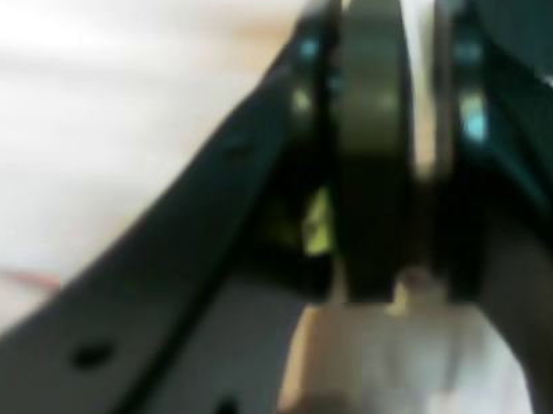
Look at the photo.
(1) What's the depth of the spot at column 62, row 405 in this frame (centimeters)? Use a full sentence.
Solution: The depth of the spot at column 62, row 405 is 6 centimeters.
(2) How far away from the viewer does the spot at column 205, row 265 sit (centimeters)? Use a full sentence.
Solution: As far as I can tell, the spot at column 205, row 265 is 7 centimeters from the camera.
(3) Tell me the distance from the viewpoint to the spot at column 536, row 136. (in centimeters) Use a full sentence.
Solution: In camera coordinates, the spot at column 536, row 136 has a depth of 8 centimeters.
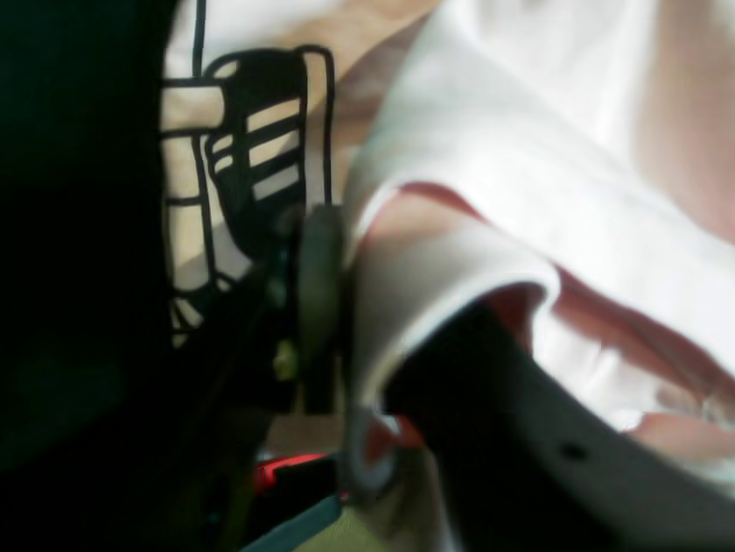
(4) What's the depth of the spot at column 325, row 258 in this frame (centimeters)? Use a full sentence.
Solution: The depth of the spot at column 325, row 258 is 10 centimeters.
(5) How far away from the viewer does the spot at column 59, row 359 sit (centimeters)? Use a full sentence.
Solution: As far as I can tell, the spot at column 59, row 359 is 16 centimeters from the camera.
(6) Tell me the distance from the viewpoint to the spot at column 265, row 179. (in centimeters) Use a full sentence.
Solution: In camera coordinates, the spot at column 265, row 179 has a depth of 15 centimeters.
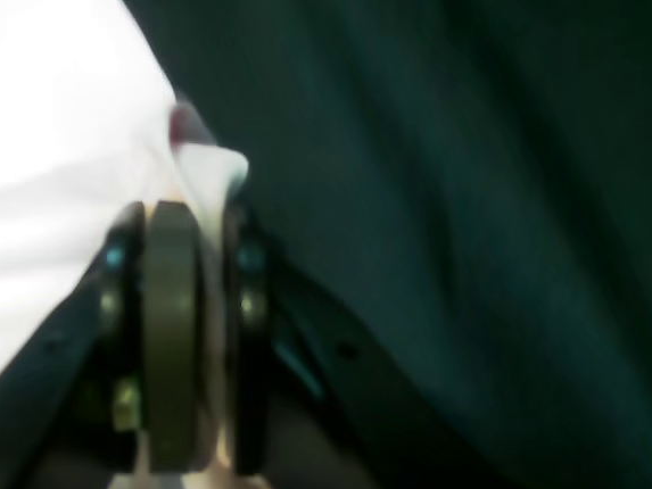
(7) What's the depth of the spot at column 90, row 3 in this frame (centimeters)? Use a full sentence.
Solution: The depth of the spot at column 90, row 3 is 16 centimeters.
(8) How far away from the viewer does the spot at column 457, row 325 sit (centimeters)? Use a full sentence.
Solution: As far as I can tell, the spot at column 457, row 325 is 16 centimeters from the camera.
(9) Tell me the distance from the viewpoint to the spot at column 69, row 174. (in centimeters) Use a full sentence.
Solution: In camera coordinates, the spot at column 69, row 174 has a depth of 14 centimeters.
